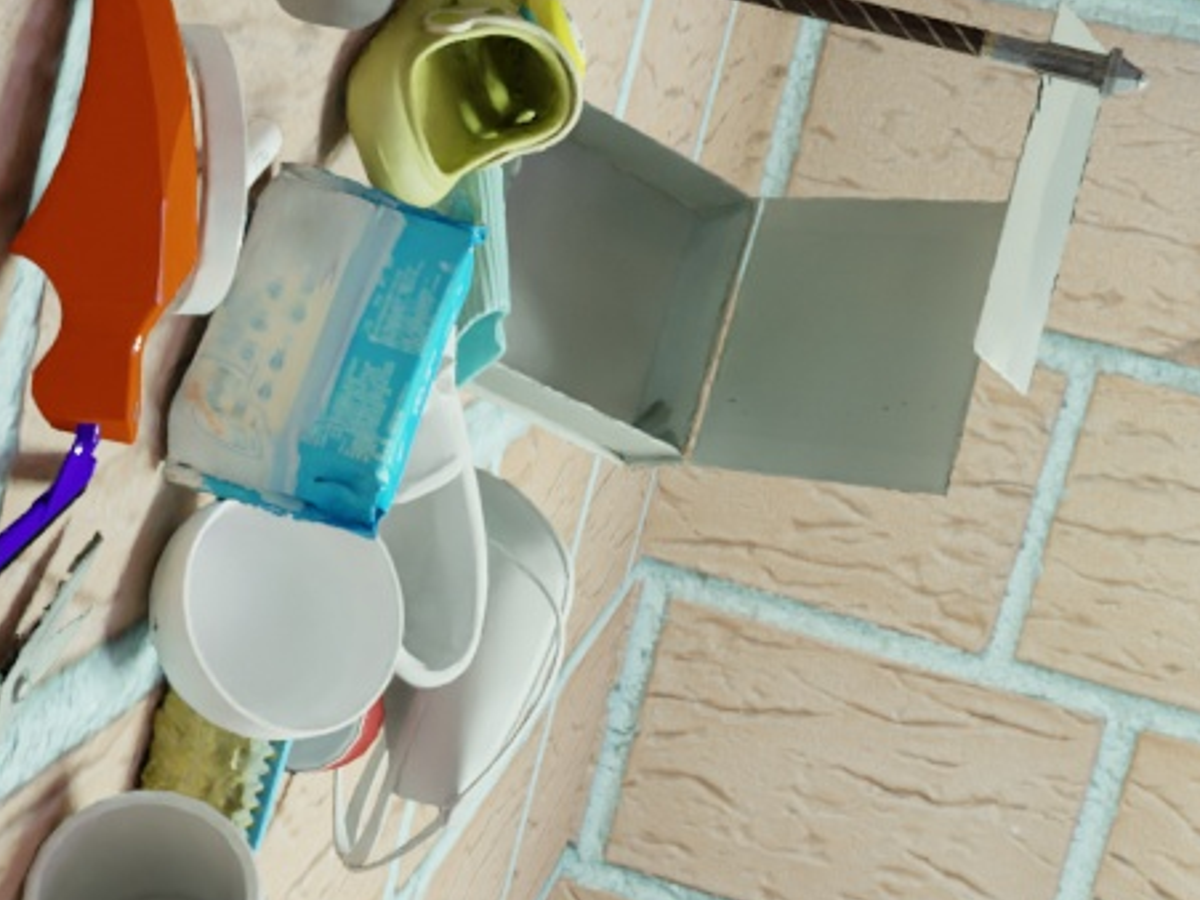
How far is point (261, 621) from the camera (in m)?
0.969
